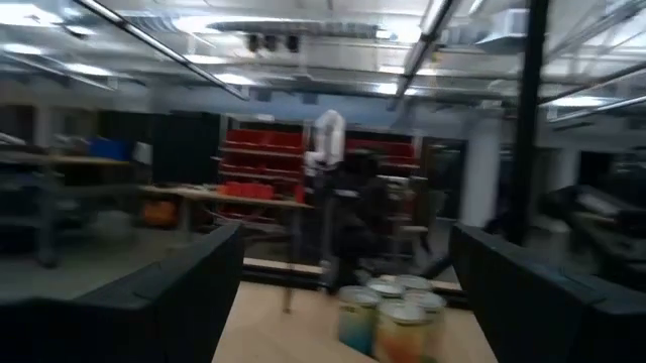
**From fingertips to the can near <359, 298>, what's the distance? (Unit: mm) Just the number.**
429

